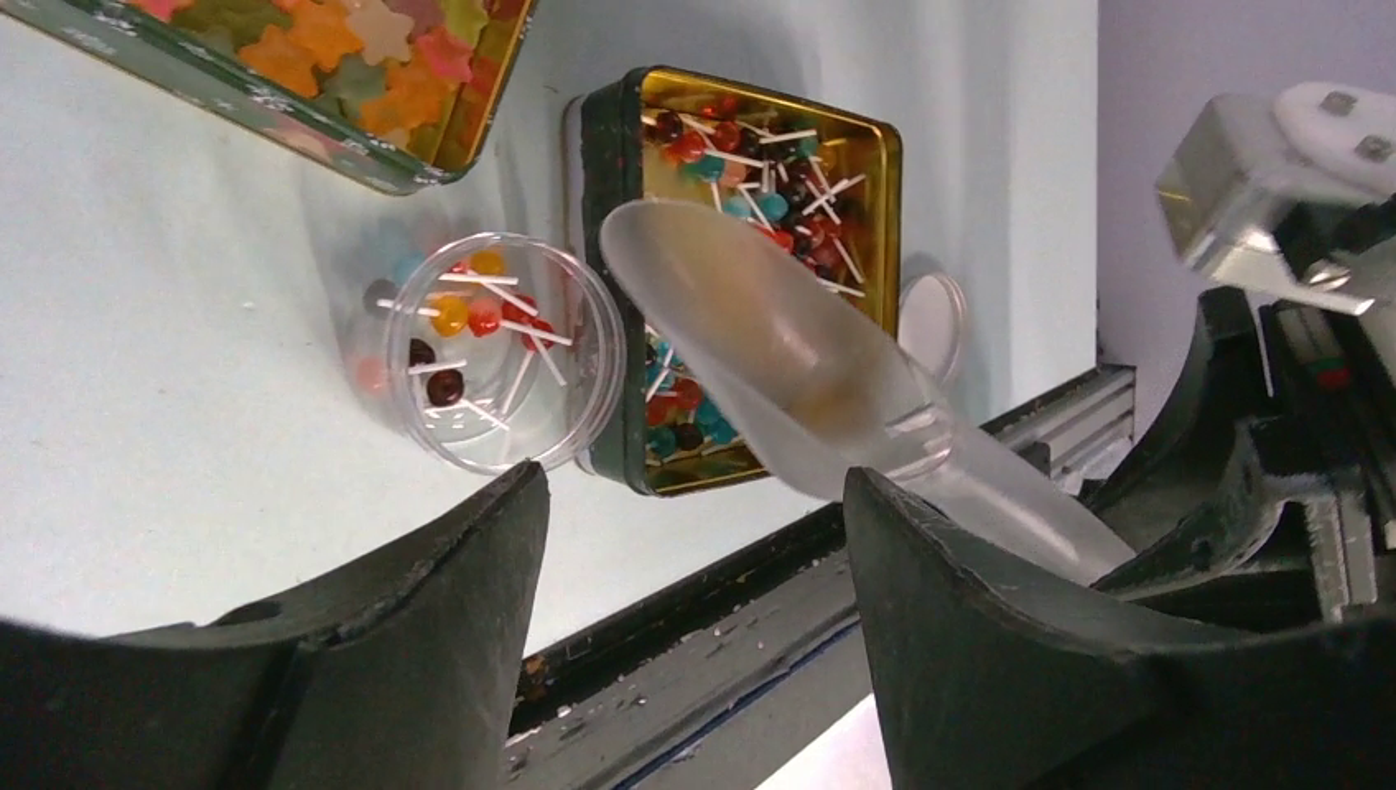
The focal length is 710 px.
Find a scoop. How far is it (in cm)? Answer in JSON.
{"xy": [835, 407], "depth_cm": 20.8}
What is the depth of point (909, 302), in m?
0.473
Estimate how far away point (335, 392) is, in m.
0.257
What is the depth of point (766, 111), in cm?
34.4
